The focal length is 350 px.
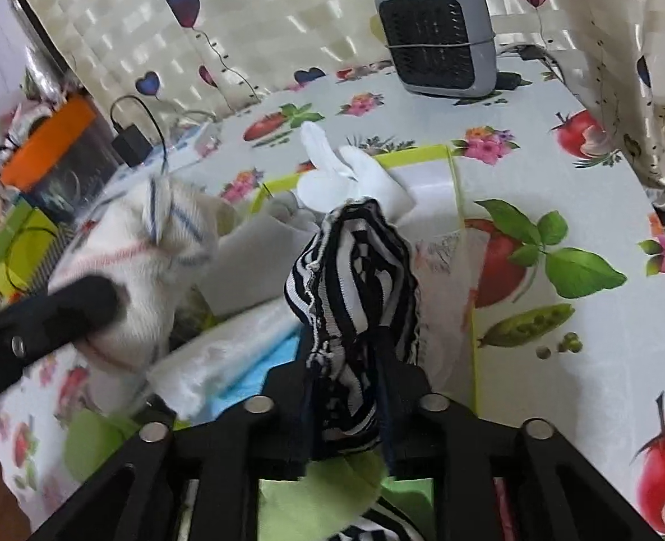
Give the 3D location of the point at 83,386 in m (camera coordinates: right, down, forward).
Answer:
(-0.255, 0.123, 0.272)

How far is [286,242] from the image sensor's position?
0.647 feet

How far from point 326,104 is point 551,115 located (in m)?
0.275

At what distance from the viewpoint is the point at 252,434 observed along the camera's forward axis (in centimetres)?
7.2

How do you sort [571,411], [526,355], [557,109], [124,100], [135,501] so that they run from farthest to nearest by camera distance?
[124,100]
[557,109]
[526,355]
[571,411]
[135,501]

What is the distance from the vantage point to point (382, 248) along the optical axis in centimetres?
11.6

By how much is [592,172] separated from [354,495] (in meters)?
0.251

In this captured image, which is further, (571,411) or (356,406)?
(571,411)

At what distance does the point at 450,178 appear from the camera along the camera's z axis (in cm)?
23.3

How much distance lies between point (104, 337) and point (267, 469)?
0.235 feet

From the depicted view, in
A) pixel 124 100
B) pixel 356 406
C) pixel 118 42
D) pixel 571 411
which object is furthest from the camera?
pixel 124 100

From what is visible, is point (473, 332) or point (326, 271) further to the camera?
point (473, 332)

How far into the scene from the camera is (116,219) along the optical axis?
0.336 ft

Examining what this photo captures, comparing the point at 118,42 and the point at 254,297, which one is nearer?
the point at 254,297

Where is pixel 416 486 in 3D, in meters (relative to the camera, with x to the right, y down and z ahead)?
(0.034, 0.090, 0.120)

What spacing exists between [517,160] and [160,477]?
28.0cm

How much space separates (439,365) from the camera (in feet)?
0.443

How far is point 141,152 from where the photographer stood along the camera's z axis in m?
0.496

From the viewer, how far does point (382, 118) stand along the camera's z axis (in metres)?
0.337

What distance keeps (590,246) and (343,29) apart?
16.38 inches

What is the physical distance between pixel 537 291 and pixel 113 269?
0.200 metres

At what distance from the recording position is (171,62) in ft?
1.484

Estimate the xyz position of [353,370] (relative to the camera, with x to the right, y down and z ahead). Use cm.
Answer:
(0.6, 3.1, 10.4)
